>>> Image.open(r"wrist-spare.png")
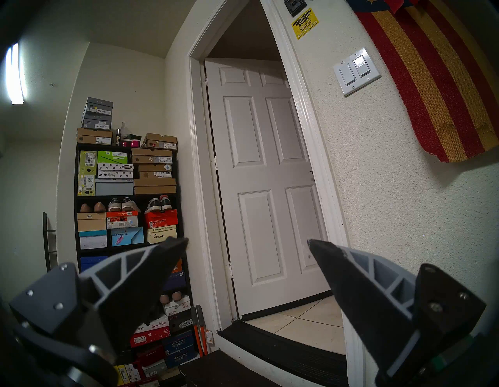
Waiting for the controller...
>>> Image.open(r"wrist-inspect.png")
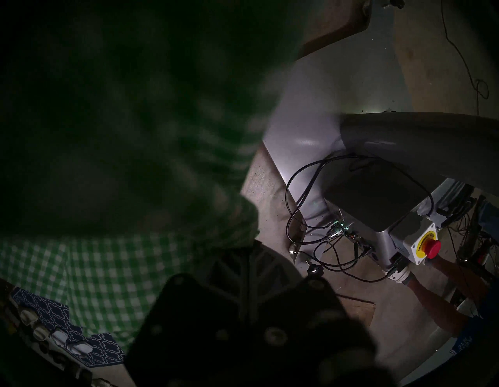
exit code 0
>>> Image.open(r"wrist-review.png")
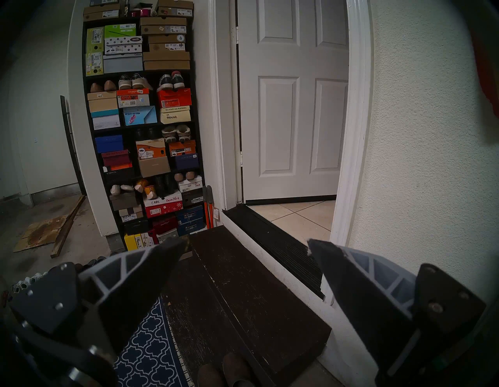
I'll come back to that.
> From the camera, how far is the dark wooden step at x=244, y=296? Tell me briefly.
Estimated at 0.82m.
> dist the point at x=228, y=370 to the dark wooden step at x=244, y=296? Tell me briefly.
Approximately 0.30m.
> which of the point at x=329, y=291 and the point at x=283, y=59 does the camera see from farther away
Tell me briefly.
That would be the point at x=283, y=59.
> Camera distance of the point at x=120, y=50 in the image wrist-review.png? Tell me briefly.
Close to 0.96m.
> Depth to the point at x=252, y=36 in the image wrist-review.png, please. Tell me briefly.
Roughly 0.96m from the viewpoint.
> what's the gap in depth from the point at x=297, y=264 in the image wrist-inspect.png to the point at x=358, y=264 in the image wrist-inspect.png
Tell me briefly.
Roughly 0.18m farther from the camera.
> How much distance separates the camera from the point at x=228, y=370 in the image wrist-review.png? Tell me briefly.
Looks like 0.62m.
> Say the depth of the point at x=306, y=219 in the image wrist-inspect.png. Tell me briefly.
0.63m.
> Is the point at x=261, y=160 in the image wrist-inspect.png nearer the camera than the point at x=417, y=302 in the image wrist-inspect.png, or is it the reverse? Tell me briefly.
The point at x=261, y=160 in the image wrist-inspect.png is the nearer one.
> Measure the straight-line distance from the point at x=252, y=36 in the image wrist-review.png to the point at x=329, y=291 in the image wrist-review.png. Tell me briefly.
Straight line: 1.29m.
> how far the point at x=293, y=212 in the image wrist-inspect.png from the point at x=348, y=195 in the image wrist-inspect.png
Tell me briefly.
Best guess: 0.17m.
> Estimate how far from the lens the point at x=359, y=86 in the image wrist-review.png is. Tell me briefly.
Roughly 0.40m from the viewpoint.
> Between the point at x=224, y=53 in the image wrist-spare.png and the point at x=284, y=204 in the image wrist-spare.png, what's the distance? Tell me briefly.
~1.38m
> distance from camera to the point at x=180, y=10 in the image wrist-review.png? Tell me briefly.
Looks like 1.03m.
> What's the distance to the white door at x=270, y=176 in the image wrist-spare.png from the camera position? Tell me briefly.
It's roughly 1.36m from the lens.
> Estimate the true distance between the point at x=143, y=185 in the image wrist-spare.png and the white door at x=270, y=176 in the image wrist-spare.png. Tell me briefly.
Close to 0.92m.
